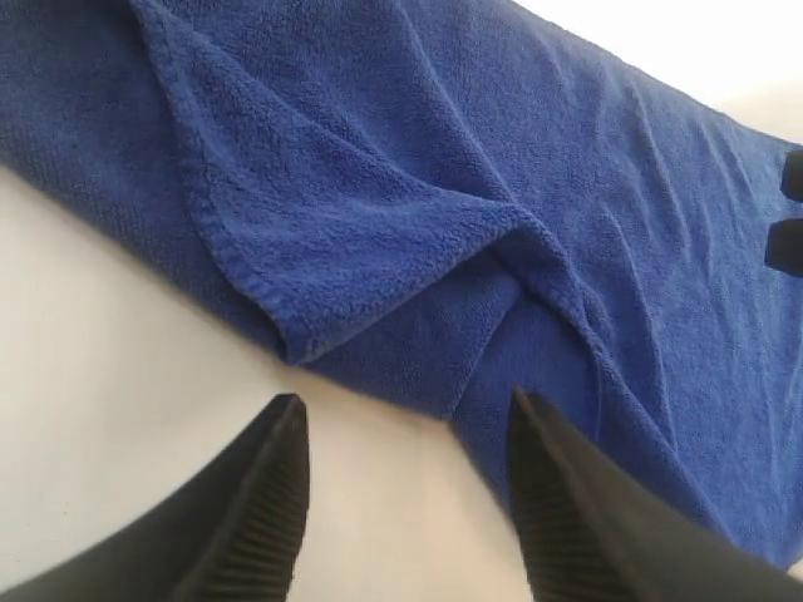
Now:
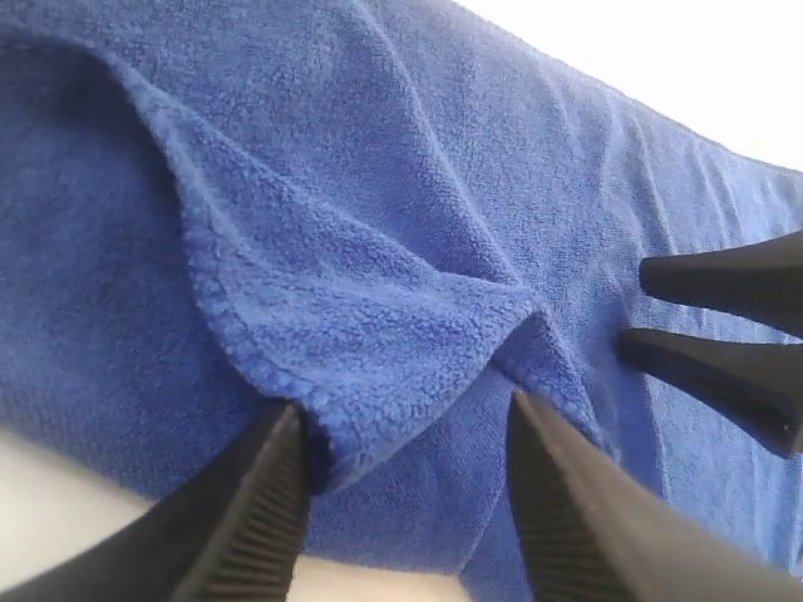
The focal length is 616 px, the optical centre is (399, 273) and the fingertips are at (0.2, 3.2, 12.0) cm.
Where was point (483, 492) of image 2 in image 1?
[470, 340]
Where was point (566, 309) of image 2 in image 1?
[562, 233]
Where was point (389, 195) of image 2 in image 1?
[392, 110]
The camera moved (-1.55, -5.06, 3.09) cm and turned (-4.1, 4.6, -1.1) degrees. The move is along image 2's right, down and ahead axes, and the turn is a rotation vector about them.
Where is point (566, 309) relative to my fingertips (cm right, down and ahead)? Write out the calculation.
In image 1: (562, 233)
Lens distortion: small
Corrected for the turn = (562, 233) rotated by (4.1, -4.6, 1.1) degrees = (512, 192)
Shift in y = 192 - 309 = -117 px
Pixels from centre = 192 - 273 = -81 px
Depth = (focal length * move down - pixels from centre * move ahead) / shift = (616 * (-5.06) - (-81) * 3.09) / (-117) = (-3116.96 - (-250.29)) / (-117) = -2866.67 / (-117) = 24.5 cm
Right of the camera = (x - centre x) * depth / focal length = (566 - 399) * 24.5 / 616 = 6.6 cm
Down from the camera = (y - centre y) * depth / focal length = (309 - 273) * 24.5 / 616 = 1.4 cm
From the fingertips = (right, down, depth) - fingertips = (6.6, 1.4, 24.5) - (0.2, 3.2, 12.0) = (6.4, -1.8, 12.5) cm
Would the fingertips close on that exact spot? no
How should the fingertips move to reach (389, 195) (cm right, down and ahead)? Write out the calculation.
In image 1: (392, 110)
Lens distortion: small
Corrected for the turn = (392, 110) rotated by (4.1, -4.6, 1.1) degrees = (345, 60)
Shift in y = 60 - 195 = -135 px
Pixels from centre = 60 - 273 = -213 px
Depth = (focal length * move down - pixels from centre * move ahead) / shift = (616 * (-5.06) - (-213) * 3.09) / (-135) = (-3116.96 - (-658.17)) / (-135) = -2458.79 / (-135) = 18.2 cm
Right of the camera = (x - centre x) * depth / focal length = (389 - 399) * 18.2 / 616 = -0.3 cm
Down from the camera = (y - centre y) * depth / focal length = (195 - 273) * 18.2 / 616 = -2.3 cm
From the fingertips = (right, down, depth) - fingertips = (-0.3, -2.3, 18.2) - (0.2, 3.2, 12.0) = (-0.5, -5.5, 6.2) cm
Would the fingertips close on that exact spot? no
